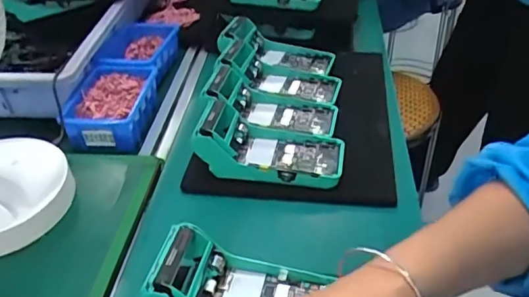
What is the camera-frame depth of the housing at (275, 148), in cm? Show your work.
Edge pixels: (194, 131), (340, 178)
Actual size across the line of sight ~ 17.6 cm
Apparent size = sqrt((340 - 194)**2 + (178 - 131)**2) = 153 px
Focal length ~ 490 px
Depth = focal length * actual size / apparent size = 490 * 17.6 / 153 = 56.4 cm
